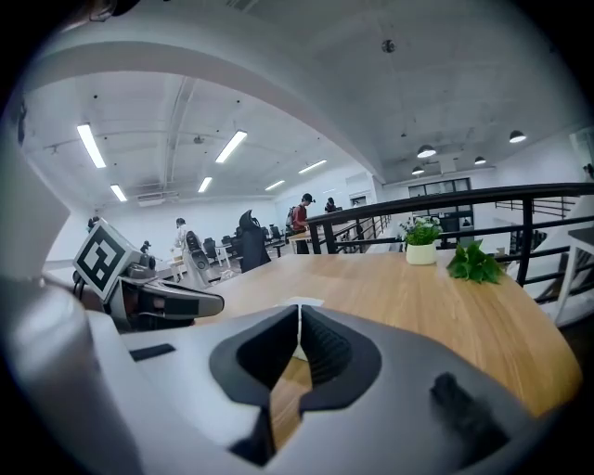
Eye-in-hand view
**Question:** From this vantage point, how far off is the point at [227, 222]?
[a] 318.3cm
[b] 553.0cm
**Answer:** [b]

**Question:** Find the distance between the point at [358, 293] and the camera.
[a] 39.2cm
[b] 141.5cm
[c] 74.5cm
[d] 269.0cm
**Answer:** [a]

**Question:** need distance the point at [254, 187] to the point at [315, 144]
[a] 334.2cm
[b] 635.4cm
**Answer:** [a]

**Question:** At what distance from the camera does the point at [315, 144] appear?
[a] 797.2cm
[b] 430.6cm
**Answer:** [b]

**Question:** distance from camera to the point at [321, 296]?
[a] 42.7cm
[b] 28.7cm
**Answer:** [a]

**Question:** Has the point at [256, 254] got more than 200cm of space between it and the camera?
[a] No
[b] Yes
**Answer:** [a]

